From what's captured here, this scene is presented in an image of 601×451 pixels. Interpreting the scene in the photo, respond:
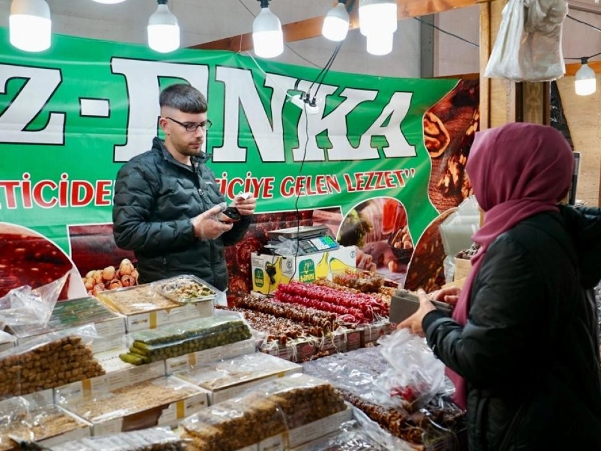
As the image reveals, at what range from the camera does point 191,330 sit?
2.06 metres

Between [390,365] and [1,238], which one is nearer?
[390,365]

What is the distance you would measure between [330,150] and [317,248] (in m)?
0.92

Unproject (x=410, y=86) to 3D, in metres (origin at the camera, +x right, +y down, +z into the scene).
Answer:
(0.96, -1.21, 5.42)

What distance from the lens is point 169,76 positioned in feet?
13.2

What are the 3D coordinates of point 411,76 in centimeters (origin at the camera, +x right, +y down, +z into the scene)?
(127, -171, 712)

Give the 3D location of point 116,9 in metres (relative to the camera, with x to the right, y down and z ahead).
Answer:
(-1.43, -1.68, 4.82)

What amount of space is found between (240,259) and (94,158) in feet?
4.33

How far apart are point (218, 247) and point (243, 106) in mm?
1503

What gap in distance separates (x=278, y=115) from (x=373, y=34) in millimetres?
1660

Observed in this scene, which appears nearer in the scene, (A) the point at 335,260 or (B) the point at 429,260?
(A) the point at 335,260

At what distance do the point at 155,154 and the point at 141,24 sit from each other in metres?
2.31

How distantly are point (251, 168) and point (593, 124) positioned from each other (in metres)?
5.14

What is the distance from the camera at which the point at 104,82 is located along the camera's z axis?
3.77 meters

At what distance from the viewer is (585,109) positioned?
7.61 metres

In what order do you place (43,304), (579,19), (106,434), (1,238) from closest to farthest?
(106,434)
(43,304)
(1,238)
(579,19)

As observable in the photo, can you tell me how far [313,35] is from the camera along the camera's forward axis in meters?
4.83

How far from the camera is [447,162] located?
581 cm

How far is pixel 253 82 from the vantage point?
4442mm

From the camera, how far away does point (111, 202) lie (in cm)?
383

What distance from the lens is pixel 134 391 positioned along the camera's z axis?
187cm

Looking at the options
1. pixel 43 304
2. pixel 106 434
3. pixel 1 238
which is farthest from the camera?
pixel 1 238

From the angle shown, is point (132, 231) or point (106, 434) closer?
point (106, 434)
